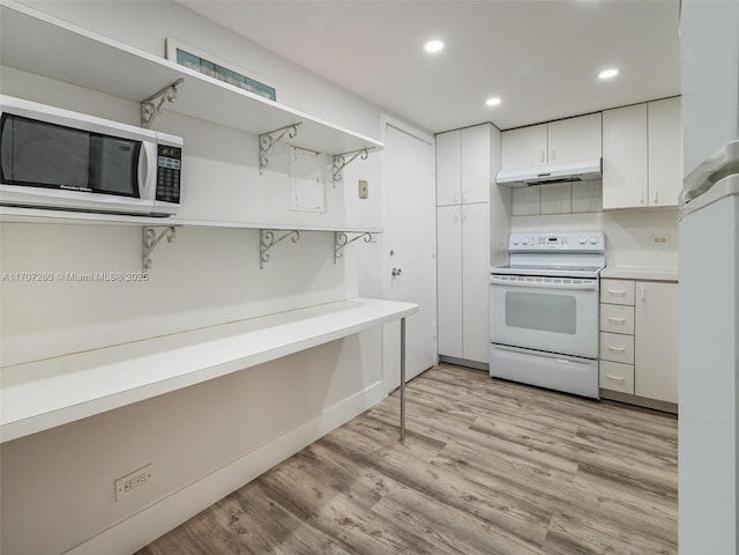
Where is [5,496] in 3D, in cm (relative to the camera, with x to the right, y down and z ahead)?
(-117, 70, 118)

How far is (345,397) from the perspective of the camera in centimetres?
258

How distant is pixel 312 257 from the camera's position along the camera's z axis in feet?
7.54

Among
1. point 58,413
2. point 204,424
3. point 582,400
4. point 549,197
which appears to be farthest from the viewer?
point 549,197

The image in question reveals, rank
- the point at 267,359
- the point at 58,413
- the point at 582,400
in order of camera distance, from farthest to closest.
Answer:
the point at 582,400
the point at 267,359
the point at 58,413

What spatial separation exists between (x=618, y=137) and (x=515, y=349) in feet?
6.37

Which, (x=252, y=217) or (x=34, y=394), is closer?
(x=34, y=394)

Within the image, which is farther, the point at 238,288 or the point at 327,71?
the point at 327,71

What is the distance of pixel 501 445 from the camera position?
7.39 ft

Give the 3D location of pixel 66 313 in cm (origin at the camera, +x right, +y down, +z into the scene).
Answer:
(-108, 13, 131)

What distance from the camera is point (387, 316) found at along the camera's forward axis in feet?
6.66

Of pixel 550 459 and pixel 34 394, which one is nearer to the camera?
pixel 34 394

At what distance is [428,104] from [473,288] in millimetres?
1676

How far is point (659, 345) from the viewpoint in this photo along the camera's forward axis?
8.77 ft

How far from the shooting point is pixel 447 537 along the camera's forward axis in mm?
1555

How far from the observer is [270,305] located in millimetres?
2043

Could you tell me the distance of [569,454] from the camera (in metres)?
2.15

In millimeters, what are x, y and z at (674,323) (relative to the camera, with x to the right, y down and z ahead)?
(2158, 322, 2598)

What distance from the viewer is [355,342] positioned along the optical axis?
264 centimetres

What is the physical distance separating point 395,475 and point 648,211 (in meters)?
2.93

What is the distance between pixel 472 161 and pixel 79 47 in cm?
300

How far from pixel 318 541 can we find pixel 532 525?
94 cm

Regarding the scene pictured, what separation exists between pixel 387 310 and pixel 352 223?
0.77 m
